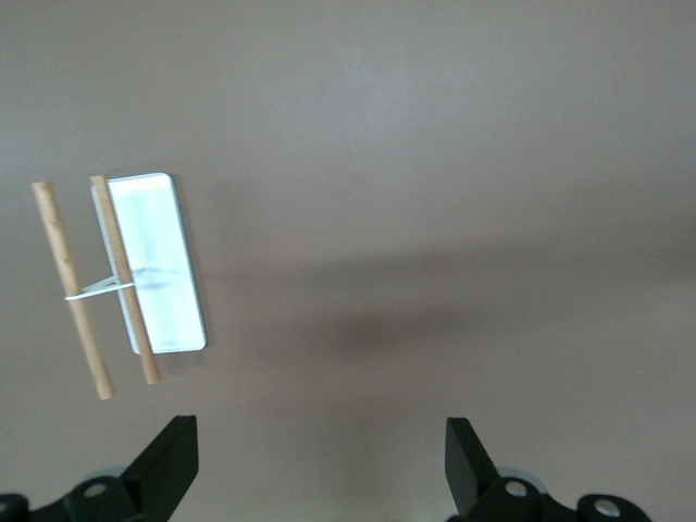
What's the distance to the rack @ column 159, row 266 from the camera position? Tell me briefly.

From the lens, the rack @ column 159, row 266 is about 22.0 in away.

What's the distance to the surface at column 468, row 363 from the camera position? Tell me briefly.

From the lens, the surface at column 468, row 363 is about 21.7 in away.

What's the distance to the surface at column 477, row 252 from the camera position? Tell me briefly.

From the lens, the surface at column 477, row 252 is about 20.3 in away.

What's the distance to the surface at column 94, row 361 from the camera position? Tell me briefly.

From the lens, the surface at column 94, row 361 is about 17.7 in away.

